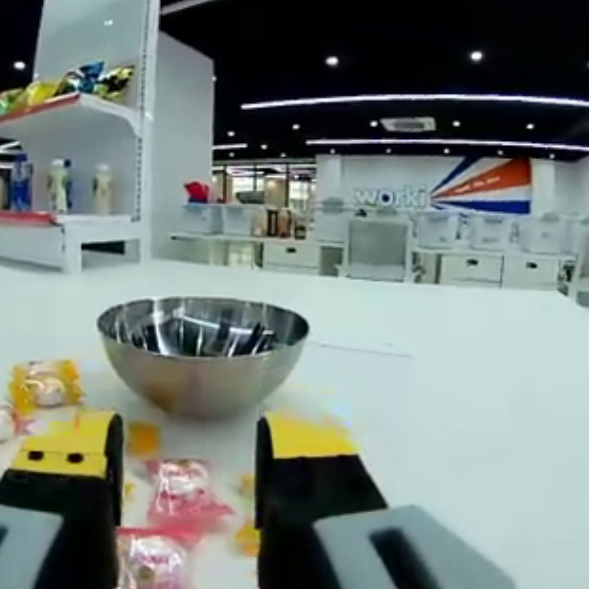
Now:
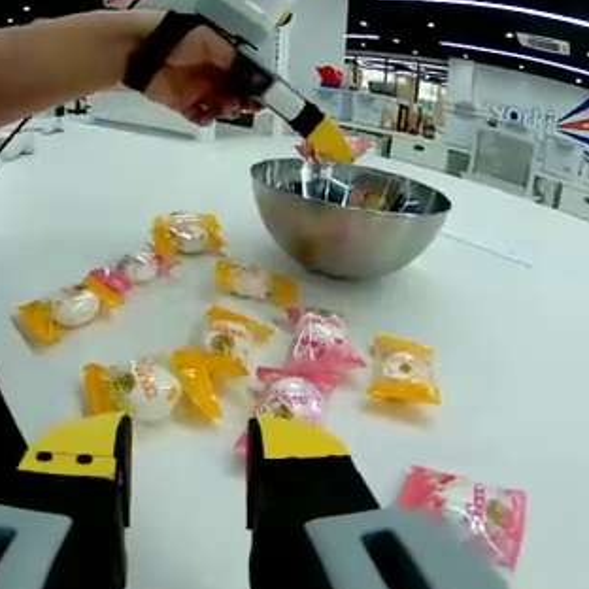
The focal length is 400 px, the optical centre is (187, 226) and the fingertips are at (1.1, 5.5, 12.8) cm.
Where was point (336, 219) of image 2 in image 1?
[188, 371]
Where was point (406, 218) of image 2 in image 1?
[261, 357]
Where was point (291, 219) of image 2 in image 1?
[143, 372]
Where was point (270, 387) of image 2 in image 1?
[130, 549]
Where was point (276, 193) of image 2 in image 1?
[124, 347]
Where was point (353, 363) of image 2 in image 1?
[219, 510]
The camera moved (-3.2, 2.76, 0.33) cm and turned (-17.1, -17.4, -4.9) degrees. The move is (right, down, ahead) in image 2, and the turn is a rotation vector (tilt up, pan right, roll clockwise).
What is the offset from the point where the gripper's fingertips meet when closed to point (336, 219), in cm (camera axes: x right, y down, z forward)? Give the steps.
Match in image 1: (188, 371)
Lens distortion: too large to triangulate
Depth by eye ~ 28.4 cm
Right of the camera ~ 11.2 cm
Down from the camera ~ -0.5 cm
Offset = (right, down, depth) - fingertips = (11.2, -0.5, 28.4) - (1.1, 5.5, 12.8) = (10.1, -6.0, 15.6) cm
Between the fingers? no
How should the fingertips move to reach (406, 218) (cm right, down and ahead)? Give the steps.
Match in image 1: (261, 357)
Lens distortion: too large to triangulate
Depth by eye ~ 26.7 cm
Right of the camera ~ 16.4 cm
Down from the camera ~ -0.7 cm
Offset = (right, down, depth) - fingertips = (16.4, -0.7, 26.7) - (1.1, 5.5, 12.8) = (15.3, -6.2, 13.9) cm
Between the fingers? no
